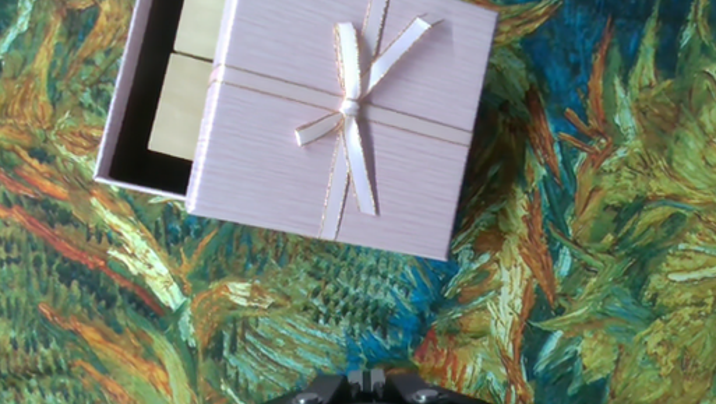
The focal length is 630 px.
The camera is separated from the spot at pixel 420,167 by 36.3 centimeters.
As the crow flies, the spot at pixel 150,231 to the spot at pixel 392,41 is 20.7 centimeters.
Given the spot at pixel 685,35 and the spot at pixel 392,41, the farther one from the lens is the spot at pixel 685,35.
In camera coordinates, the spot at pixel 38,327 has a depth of 42.5 centimeters.
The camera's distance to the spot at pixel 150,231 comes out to 42.8 centimeters.
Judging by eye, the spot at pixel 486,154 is 42.5 centimeters from the camera.
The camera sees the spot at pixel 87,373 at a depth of 42.6 centimeters.
